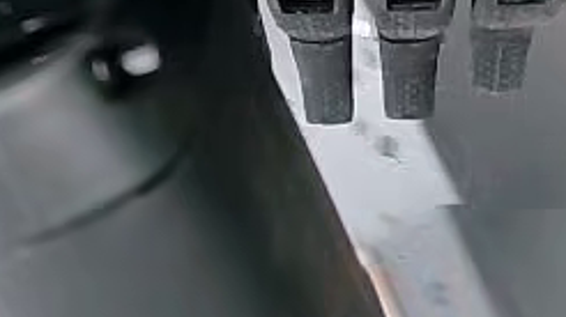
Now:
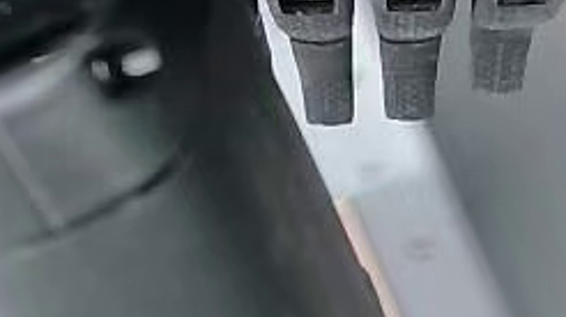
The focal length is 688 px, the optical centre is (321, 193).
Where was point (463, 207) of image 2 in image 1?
[472, 251]
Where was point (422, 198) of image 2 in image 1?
[433, 246]
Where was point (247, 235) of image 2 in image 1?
on the gripper
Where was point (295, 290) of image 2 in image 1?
on the gripper
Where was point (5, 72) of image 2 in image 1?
on the gripper
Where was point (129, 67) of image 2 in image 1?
on the gripper
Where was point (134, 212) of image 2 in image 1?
on the gripper
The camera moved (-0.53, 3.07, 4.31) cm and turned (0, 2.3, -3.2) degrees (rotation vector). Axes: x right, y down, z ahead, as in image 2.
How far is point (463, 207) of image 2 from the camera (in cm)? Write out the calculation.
Same point in image 1: (472, 251)
Lens distortion: small
Without the rotation = (472, 251) rotated by (0, -2.3, 3.2) degrees = (440, 258)
Parallax in y = 258 − 207 = 51 px
Pixels from centre = 258 − 193 = 65 px
Depth = (focal length × move down − pixels from centre × move ahead) / parallax = (688 × 3.07 − 65 × 4.31) / 51 = (2112.16 − 280.15) / 51 = 1832.01 / 51 = 35.9 cm
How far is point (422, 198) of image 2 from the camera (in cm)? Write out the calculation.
Same point in image 1: (433, 246)
Lens distortion: small
Without the rotation = (433, 246) rotated by (0, -2.3, 3.2) degrees = (402, 251)
Parallax in y = 251 − 198 = 53 px
Pixels from centre = 251 − 193 = 58 px
Depth = (focal length × move down − pixels from centre × move ahead) / parallax = (688 × 3.07 − 58 × 4.31) / 53 = (2112.16 − 249.98) / 53 = 1862.18 / 53 = 35.1 cm
